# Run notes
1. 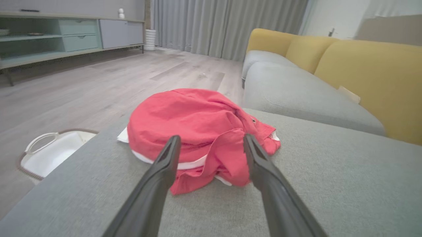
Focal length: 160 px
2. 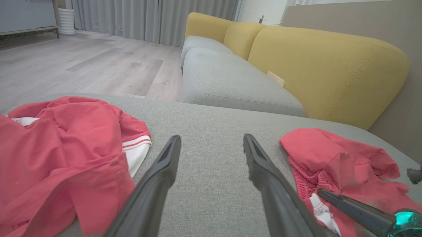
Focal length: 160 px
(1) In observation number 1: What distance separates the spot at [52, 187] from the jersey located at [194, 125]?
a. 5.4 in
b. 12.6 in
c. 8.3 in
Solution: c
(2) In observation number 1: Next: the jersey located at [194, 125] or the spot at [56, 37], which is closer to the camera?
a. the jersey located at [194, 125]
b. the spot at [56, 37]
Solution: a
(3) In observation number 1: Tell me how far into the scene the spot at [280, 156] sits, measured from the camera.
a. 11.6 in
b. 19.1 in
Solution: a
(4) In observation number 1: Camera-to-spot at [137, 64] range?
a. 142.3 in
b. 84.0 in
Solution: b
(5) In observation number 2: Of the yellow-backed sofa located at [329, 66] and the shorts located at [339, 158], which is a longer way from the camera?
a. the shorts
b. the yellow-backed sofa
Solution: b
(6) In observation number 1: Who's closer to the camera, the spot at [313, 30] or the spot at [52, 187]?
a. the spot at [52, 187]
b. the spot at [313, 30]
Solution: a
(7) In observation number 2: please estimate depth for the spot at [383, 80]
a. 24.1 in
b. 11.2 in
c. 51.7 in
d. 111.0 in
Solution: a
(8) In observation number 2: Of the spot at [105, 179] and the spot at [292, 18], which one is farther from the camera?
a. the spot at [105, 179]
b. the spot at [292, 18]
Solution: b
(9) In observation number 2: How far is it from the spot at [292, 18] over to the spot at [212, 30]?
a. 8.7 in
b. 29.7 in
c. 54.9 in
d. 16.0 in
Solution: c
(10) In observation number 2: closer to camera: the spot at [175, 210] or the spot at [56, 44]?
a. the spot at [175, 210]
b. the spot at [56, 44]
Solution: a
